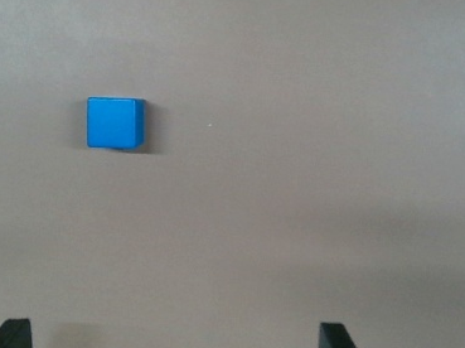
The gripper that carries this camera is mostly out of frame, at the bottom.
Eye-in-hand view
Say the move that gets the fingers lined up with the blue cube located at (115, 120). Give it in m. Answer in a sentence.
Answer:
In the wrist camera view, aligning the jaws with the blue cube located at (115, 120) takes a move of 0.083 meters left and 0.058 meters up.
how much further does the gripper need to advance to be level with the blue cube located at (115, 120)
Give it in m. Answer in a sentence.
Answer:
Depth-wise, along the approach, the blue cube located at (115, 120) lies in front of the fingers by 0.333 meters.
